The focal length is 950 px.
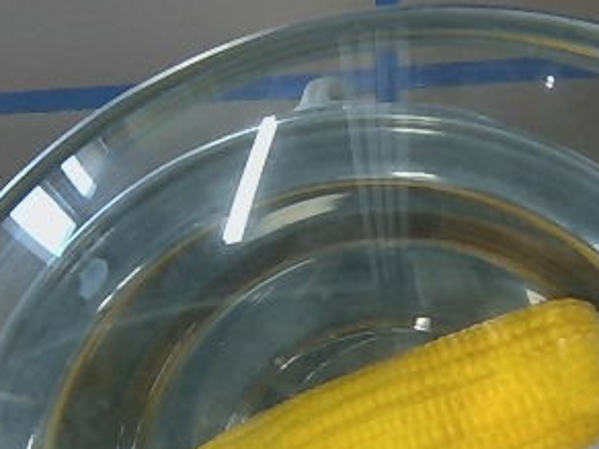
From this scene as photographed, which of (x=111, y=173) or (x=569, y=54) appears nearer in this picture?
(x=569, y=54)

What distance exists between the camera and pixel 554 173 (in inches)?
8.67

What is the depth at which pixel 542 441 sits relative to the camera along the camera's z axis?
11.25 inches

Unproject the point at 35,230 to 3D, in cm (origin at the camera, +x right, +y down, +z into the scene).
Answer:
(-5.9, 0.2, 22.1)

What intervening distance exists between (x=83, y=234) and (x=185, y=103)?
41mm

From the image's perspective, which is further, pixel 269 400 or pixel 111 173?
pixel 269 400

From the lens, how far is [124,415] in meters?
0.257

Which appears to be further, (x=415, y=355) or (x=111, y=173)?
(x=415, y=355)

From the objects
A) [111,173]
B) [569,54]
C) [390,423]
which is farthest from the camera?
[390,423]

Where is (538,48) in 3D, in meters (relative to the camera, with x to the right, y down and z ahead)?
(0.050, -0.037, 0.199)

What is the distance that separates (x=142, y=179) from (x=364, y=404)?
11.3 cm

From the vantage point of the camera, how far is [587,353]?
11.15 inches

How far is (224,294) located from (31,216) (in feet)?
0.189

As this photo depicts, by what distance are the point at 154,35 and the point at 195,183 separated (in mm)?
214

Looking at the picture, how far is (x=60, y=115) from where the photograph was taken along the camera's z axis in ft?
1.405

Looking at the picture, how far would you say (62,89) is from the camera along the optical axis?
0.430 m

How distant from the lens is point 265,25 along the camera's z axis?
0.418m

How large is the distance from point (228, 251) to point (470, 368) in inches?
3.68

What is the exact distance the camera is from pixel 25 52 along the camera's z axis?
43.6 cm

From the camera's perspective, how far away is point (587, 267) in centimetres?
24.4

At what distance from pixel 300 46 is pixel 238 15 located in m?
0.222

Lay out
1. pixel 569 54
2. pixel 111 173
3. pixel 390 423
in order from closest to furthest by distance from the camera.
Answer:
pixel 569 54
pixel 111 173
pixel 390 423

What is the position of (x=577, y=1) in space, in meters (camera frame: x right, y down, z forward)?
(0.116, -0.094, 0.396)
